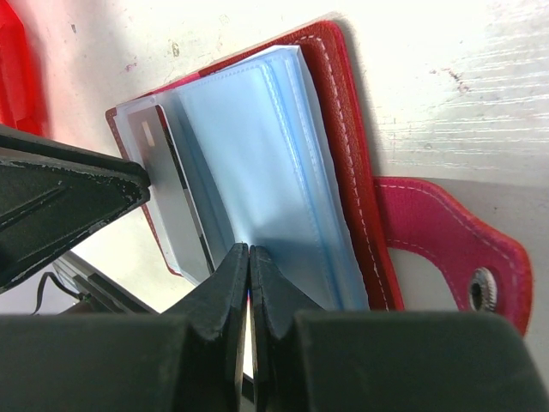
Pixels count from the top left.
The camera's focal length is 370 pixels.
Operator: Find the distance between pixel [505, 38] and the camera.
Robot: 2.7 in.
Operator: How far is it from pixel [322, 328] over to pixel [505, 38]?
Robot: 2.6 in.
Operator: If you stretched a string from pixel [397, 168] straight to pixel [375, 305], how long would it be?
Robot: 1.8 in.
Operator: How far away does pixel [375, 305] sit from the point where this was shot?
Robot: 4.7 in.
